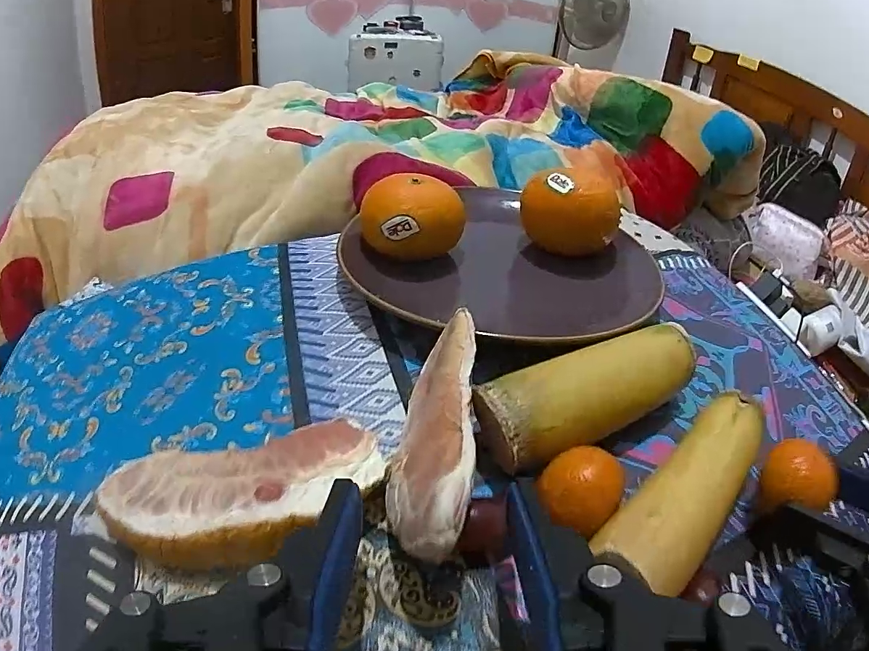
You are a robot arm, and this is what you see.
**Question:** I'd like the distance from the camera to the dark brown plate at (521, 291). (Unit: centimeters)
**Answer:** approximately 24.3 centimeters

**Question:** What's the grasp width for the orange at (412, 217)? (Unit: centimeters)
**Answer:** approximately 6.0 centimeters

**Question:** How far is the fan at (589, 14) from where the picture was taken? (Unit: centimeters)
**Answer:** approximately 120.7 centimeters

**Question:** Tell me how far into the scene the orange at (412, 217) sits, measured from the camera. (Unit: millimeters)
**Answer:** approximately 226 millimeters

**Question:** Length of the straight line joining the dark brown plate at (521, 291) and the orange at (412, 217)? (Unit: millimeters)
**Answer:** approximately 73 millimeters

